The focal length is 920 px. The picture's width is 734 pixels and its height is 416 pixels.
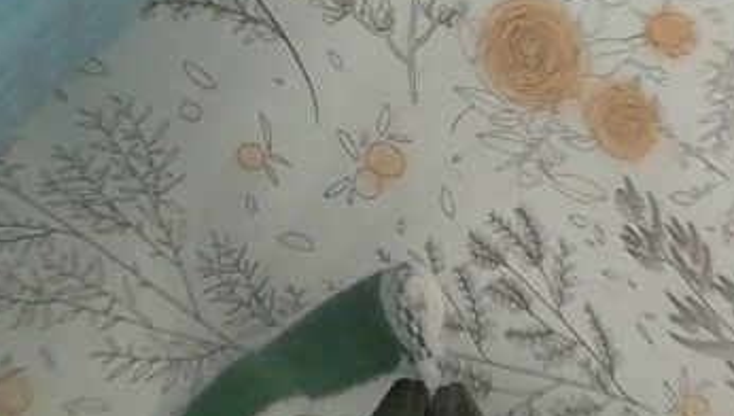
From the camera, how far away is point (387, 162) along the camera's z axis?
295 mm

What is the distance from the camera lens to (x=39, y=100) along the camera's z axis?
267 millimetres

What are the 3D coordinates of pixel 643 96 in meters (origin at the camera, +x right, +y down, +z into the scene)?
(0.099, -0.039, 0.321)

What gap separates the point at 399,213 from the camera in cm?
29.3

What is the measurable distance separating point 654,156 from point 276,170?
13.3 cm

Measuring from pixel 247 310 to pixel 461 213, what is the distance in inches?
2.99

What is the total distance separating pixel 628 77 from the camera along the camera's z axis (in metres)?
0.320

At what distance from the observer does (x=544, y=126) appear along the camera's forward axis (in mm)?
310

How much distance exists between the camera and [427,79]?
302 millimetres

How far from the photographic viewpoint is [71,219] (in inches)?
10.63

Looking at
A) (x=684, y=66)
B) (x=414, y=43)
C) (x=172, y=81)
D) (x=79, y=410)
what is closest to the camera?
(x=79, y=410)

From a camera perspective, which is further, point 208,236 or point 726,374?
point 726,374

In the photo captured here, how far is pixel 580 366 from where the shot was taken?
0.983 ft

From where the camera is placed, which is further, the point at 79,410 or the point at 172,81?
the point at 172,81

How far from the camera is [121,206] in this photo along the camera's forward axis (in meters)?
0.274

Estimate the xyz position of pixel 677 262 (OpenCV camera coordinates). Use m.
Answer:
(0.110, 0.019, 0.314)

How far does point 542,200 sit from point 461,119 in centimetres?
3.8

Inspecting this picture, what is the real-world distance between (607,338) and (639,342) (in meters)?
0.012

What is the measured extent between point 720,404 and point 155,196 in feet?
0.667

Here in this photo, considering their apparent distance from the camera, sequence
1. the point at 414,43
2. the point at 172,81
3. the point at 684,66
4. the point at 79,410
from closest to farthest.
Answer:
the point at 79,410 < the point at 172,81 < the point at 414,43 < the point at 684,66

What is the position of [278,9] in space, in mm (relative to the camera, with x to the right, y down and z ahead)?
(-27, -61, 294)

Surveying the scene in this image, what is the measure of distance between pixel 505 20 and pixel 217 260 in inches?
4.96

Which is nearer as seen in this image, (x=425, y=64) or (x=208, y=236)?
(x=208, y=236)
